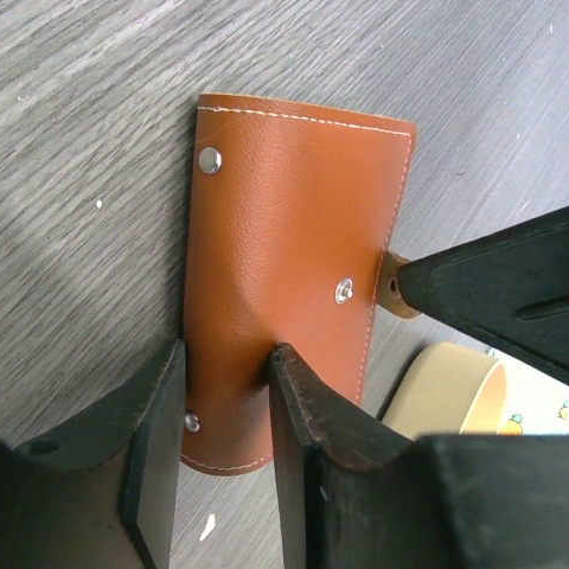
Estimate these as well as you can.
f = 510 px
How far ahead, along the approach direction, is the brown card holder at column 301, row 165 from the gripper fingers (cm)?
2.2 centimetres
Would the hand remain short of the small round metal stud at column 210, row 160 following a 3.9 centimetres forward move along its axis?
nope
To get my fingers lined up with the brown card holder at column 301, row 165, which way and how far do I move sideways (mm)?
right 20 millimetres
